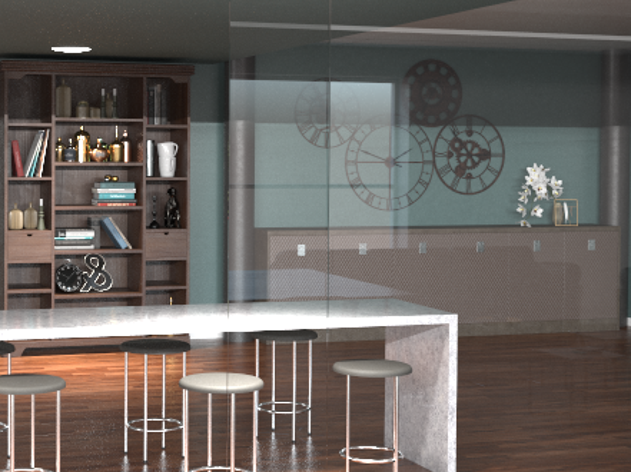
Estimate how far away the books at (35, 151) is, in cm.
869.6
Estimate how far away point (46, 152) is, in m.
8.676
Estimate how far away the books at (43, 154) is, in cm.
870.7
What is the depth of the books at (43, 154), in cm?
870.3
